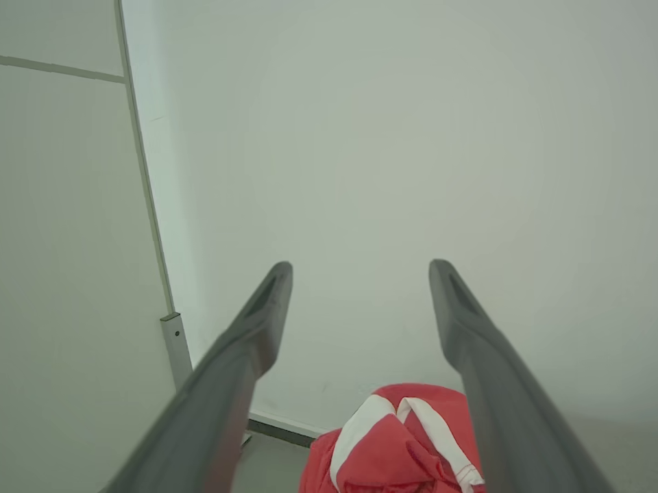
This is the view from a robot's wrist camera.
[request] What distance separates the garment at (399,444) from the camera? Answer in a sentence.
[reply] The garment at (399,444) lies at roughly 10.7in from the camera.
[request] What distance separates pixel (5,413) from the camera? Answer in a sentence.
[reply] Pixel (5,413) lies at roughly 22.0in from the camera.
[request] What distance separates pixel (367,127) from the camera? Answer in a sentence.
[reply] Pixel (367,127) lies at roughly 23.8in from the camera.
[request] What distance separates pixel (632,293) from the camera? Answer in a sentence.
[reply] Pixel (632,293) lies at roughly 17.5in from the camera.
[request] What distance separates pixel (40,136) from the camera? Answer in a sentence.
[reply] Pixel (40,136) lies at roughly 23.7in from the camera.
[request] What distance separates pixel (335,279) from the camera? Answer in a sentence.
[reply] Pixel (335,279) lies at roughly 26.7in from the camera.
